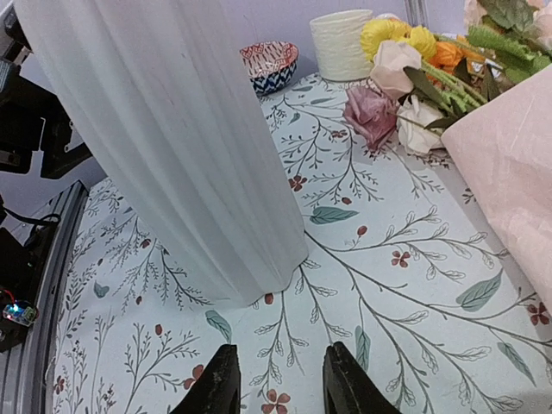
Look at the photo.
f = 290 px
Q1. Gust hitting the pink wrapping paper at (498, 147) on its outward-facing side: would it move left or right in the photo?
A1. Left.

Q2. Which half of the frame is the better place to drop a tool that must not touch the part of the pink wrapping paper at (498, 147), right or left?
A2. Left.

